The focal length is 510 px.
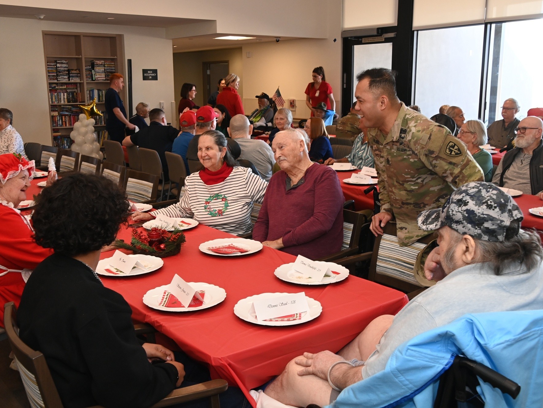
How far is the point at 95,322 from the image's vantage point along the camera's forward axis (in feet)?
4.66

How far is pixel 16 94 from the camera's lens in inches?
364

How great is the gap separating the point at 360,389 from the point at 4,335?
1853 mm

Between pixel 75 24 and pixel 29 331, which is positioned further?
pixel 75 24

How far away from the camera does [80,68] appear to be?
32.9ft

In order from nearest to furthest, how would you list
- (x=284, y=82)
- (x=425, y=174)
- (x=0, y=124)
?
(x=425, y=174) → (x=0, y=124) → (x=284, y=82)

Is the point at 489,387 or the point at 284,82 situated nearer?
the point at 489,387

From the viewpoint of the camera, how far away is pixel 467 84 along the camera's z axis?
9506mm

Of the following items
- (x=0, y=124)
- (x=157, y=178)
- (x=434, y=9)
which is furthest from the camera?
(x=434, y=9)

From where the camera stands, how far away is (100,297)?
4.84 feet

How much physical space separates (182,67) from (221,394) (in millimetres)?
17004

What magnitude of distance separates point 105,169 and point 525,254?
4.05 meters

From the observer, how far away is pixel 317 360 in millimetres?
1737

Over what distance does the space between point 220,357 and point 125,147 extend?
587 centimetres

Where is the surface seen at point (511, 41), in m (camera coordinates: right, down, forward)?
(3.99, -2.70, 8.52)

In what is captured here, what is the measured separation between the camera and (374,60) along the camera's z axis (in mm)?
10932

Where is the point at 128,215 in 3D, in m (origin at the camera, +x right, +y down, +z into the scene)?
(-0.49, 0.04, 1.75)

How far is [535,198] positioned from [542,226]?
0.84 meters

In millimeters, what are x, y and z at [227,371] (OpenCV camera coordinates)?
(-139, 529, 1624)

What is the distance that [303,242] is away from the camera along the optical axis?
300 centimetres

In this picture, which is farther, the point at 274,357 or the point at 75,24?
the point at 75,24

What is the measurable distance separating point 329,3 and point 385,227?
31.9ft

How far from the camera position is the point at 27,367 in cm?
142
